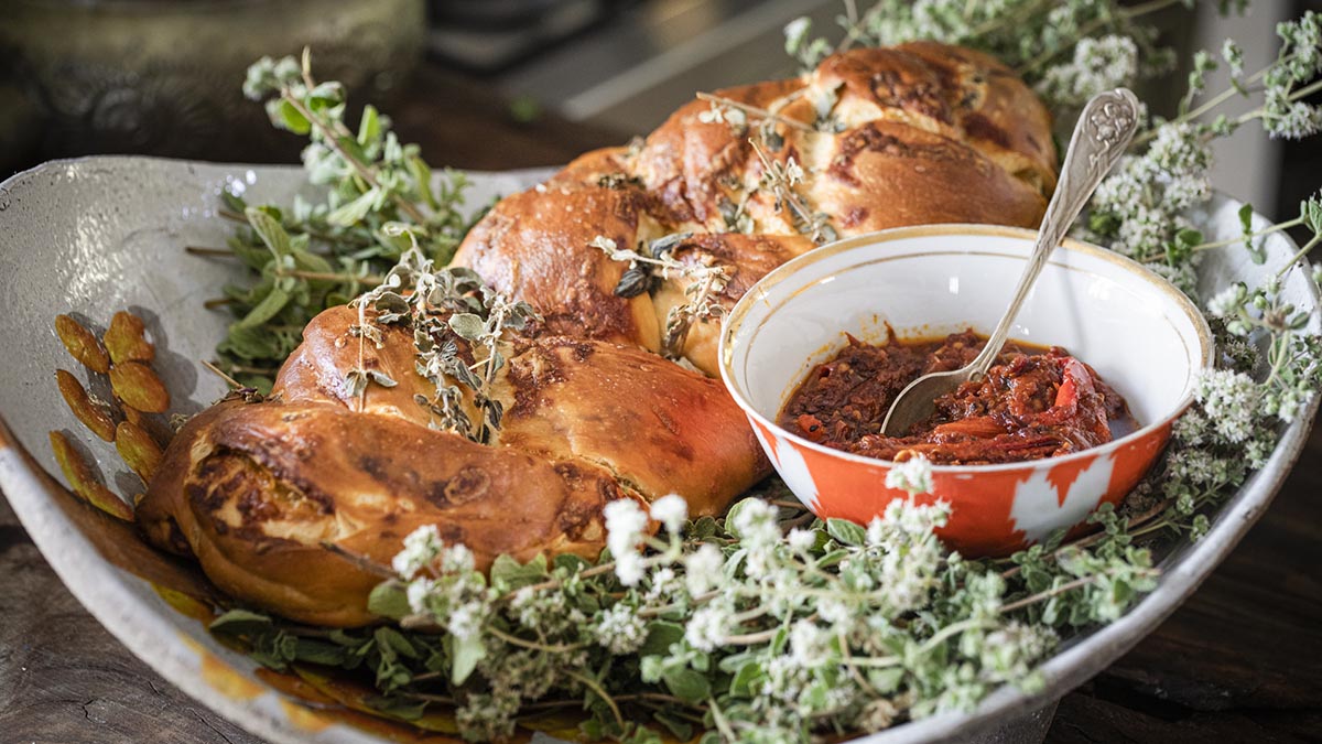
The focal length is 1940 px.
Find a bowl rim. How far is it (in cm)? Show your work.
Position in the image: (959, 232)
Edges: (721, 331), (1212, 343)
Apparent size = √((1212 − 721)² + (343 − 331)²) = 491 px
Physical size ≈ 13.8 cm
Distance = focal length × physical size ÷ apparent size = 1940 × 13.8 ÷ 491 = 54.5 cm
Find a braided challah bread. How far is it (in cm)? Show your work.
Position in the image: (587, 335)
Edges: (204, 567), (1010, 77)
Apparent size = √((1010 − 204)² + (567 − 77)²) = 943 px
Physical size ≈ 26.5 cm
Distance = focal length × physical size ÷ apparent size = 1940 × 26.5 ÷ 943 = 54.5 cm
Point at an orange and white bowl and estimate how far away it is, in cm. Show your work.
Position in the image: (959, 301)
Edges: (721, 353), (1209, 364)
Apparent size = √((1209 − 721)² + (364 − 353)²) = 488 px
Physical size ≈ 13.8 cm
Distance = focal length × physical size ÷ apparent size = 1940 × 13.8 ÷ 488 = 54.9 cm
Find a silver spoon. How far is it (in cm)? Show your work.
Position in the image: (1062, 212)
Edges: (903, 434), (1133, 96)
Apparent size = √((1133 − 903)² + (434 − 96)²) = 409 px
Physical size ≈ 11.6 cm
Distance = focal length × physical size ÷ apparent size = 1940 × 11.6 ÷ 409 = 55.0 cm
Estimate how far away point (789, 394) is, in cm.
55.4
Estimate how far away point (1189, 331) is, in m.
0.523
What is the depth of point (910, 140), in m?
0.598
